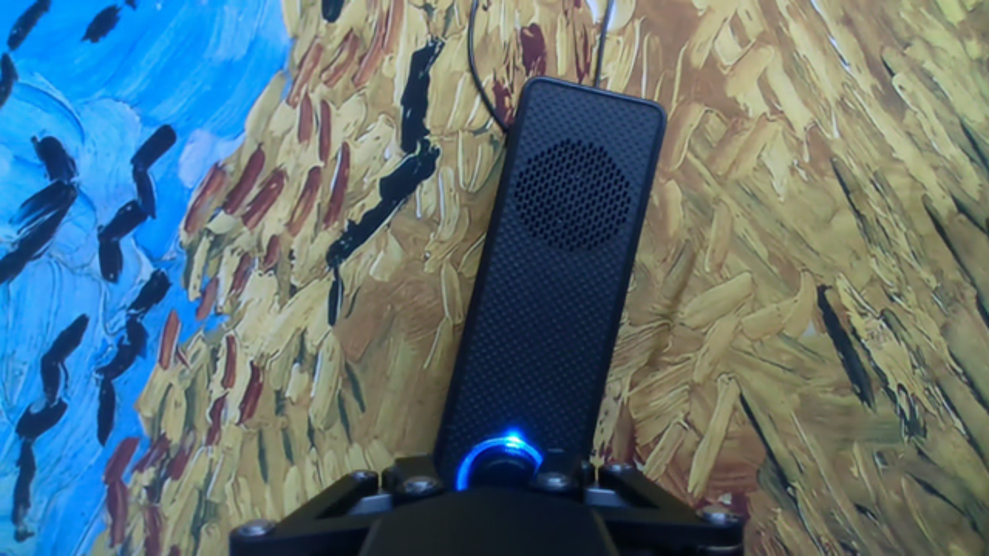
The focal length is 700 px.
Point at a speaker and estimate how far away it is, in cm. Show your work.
Pixel: (584, 136)
Edges: (512, 452), (597, 90)
Size in the image = sqrt((597 - 512)**2 + (452 - 90)**2) = 372 px
Actual size ~ 14.2 cm
Distance from the camera = focal length * actual size / size in the image = 700 * 14.2 / 372 = 26.7 cm
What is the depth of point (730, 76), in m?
0.334
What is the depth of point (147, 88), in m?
0.307
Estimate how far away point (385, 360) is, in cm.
31.3
